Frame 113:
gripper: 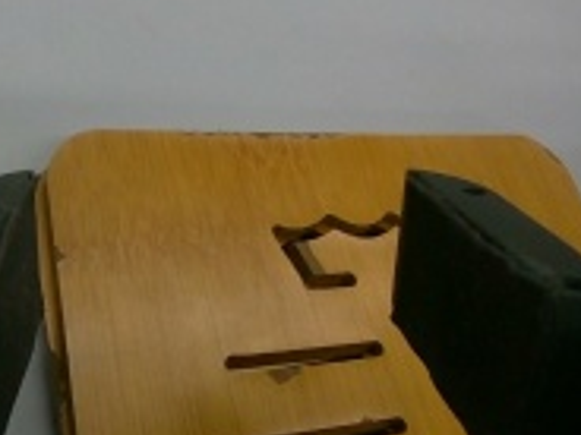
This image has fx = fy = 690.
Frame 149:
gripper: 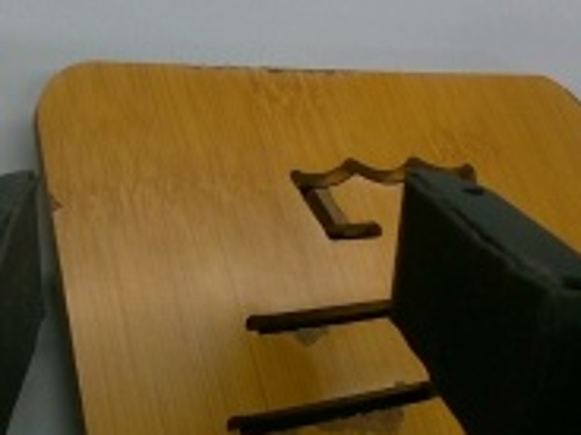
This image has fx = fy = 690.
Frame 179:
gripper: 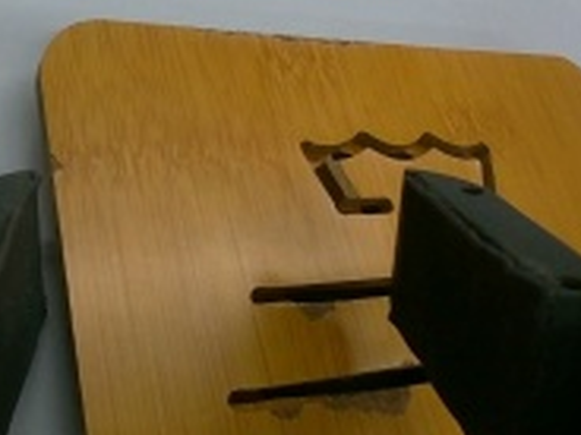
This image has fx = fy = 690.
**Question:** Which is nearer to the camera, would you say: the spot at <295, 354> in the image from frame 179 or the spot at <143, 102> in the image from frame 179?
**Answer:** spot at <295, 354> in the image from frame 179

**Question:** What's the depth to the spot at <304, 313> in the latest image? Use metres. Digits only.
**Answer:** 0.101

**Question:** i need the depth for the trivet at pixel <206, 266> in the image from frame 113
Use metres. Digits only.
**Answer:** 0.139

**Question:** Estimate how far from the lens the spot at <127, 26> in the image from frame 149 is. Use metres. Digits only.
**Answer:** 0.148

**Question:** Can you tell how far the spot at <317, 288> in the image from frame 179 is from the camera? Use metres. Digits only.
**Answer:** 0.105

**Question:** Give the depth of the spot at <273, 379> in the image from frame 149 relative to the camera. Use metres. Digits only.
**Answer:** 0.116

